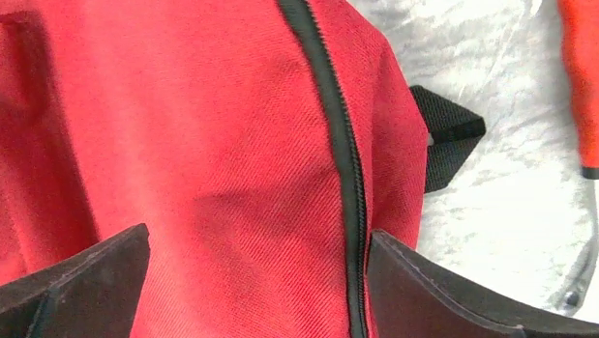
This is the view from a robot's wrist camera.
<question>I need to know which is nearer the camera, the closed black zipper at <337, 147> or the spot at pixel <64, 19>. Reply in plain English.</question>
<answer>The closed black zipper at <337, 147> is in front.</answer>
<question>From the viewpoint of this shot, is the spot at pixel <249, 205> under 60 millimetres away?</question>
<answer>No</answer>
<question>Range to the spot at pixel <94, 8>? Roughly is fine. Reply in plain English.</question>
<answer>It's roughly 158 millimetres from the lens.</answer>
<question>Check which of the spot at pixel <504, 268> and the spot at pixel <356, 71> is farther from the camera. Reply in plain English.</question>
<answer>The spot at pixel <504, 268> is more distant.</answer>
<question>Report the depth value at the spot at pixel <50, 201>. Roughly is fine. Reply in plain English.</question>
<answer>Depth: 210 millimetres.</answer>
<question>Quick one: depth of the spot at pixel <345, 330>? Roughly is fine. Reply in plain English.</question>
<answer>Around 157 millimetres.</answer>
